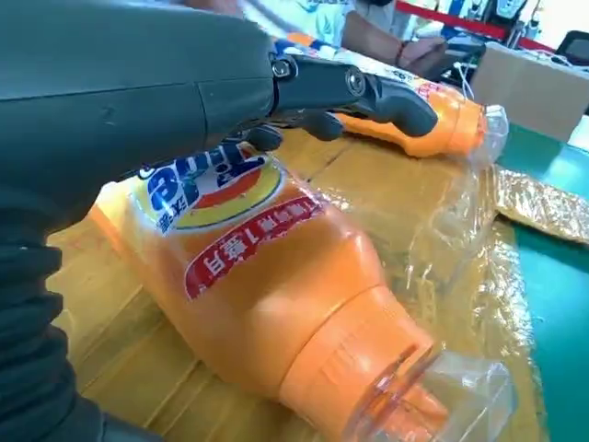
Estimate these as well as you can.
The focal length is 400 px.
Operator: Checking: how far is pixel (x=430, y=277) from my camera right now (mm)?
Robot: 230 mm
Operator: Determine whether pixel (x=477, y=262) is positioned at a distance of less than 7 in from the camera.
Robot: no
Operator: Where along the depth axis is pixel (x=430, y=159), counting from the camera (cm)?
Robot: 36.8 cm
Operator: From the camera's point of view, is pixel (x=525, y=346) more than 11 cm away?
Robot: yes
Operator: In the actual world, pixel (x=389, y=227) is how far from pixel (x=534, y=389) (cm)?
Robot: 12.7 cm
